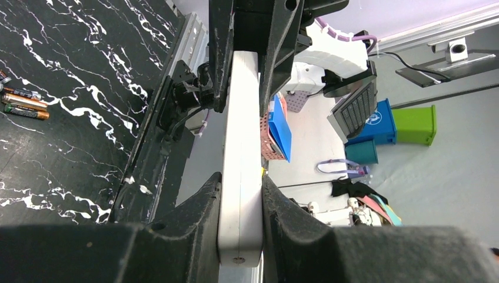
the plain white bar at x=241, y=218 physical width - 1.8 cm
